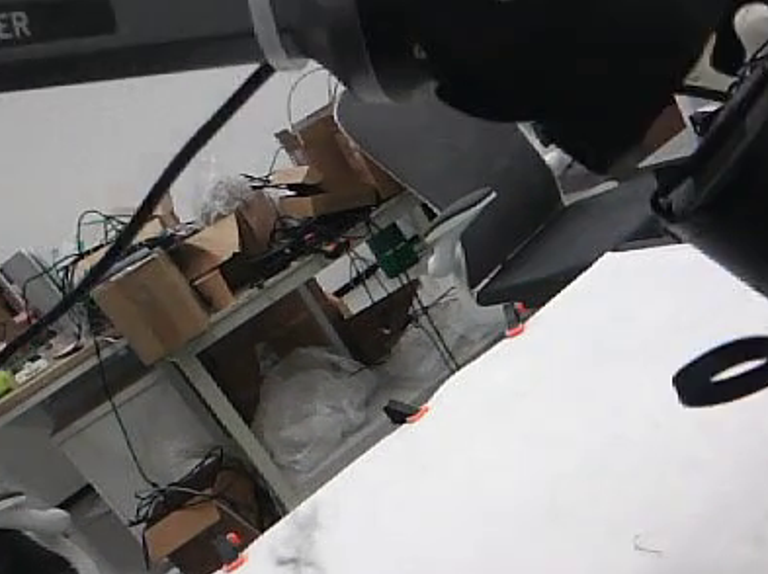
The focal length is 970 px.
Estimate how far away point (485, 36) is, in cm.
23.9
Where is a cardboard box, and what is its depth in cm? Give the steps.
Pixel: (151, 303)
Edges: (126, 269), (180, 346)
Size in pixels = √((180 - 126)² + (346 - 269)²) = 94 px
Actual size ≈ 22.6 cm
Depth = focal length × actual size / size in pixels = 970 × 22.6 / 94 = 233.2 cm
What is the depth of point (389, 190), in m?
3.167
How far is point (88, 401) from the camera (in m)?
3.264
